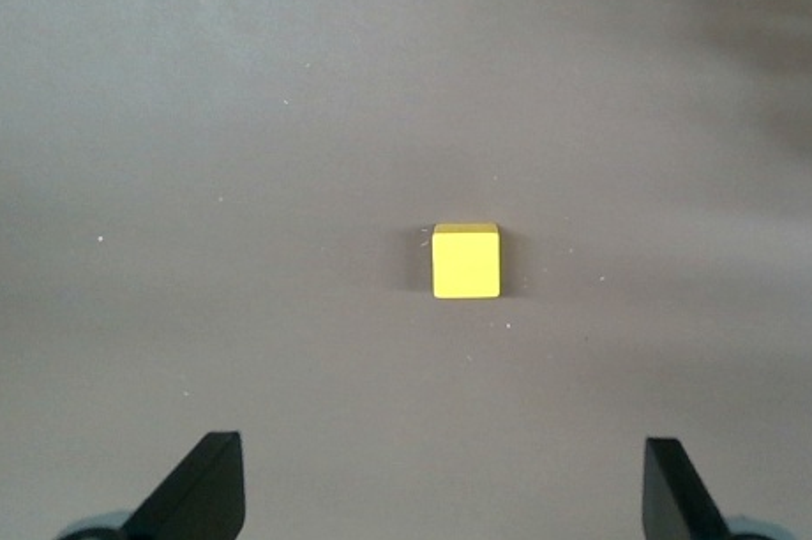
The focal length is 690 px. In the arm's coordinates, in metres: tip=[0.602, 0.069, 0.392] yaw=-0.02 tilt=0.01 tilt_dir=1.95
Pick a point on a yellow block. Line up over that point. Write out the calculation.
Yellow block: at (465, 247)
Spot straight below the gripper: (478, 238)
Gap right in the picture ≈ -0.010 m
Gap up in the picture ≈ -0.006 m
Picture right, in the arm's axes = (cos(yaw), sin(yaw)) = (cos(-0.02), sin(-0.02)) = (1.000, -0.020)
Picture up, in the arm's axes = (-sin(yaw), cos(yaw)) = (0.020, 1.000)
Move = gap right * picture right + gap up * picture up = -0.010 * (1.000, -0.020) + (-0.006) * (0.020, 1.000) = (-0.010, -0.006) m
New position = tip + move = (0.602, 0.069) + (-0.010, -0.006) = (0.592, 0.063) m
Distance to move = sqrt((-0.010)^2 + (-0.006)^2) = 0.012 m
Lined up before moving (within 0.02 m)? 0.012 < 0.02, so yes
